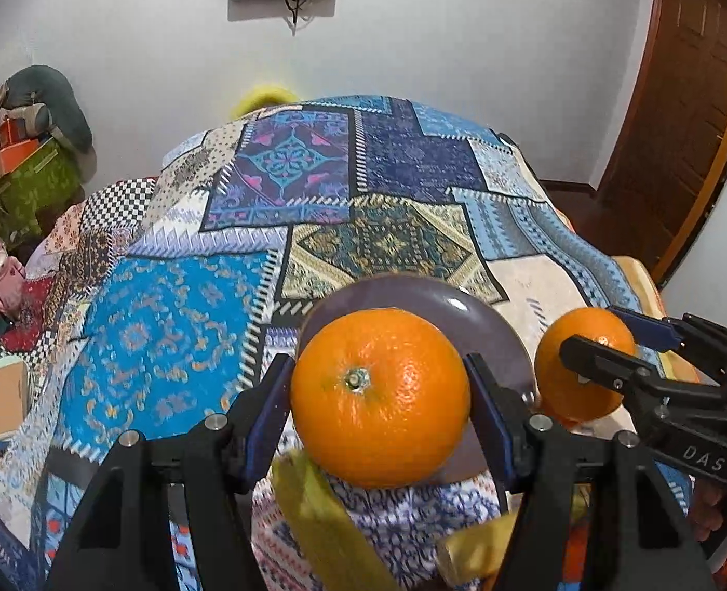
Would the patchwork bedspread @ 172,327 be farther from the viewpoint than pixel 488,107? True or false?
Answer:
False.
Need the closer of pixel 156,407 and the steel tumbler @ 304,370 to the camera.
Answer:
I don't see the steel tumbler anywhere in the frame.
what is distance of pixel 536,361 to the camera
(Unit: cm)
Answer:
Looking through the camera, pixel 536,361 is about 16.7cm away.
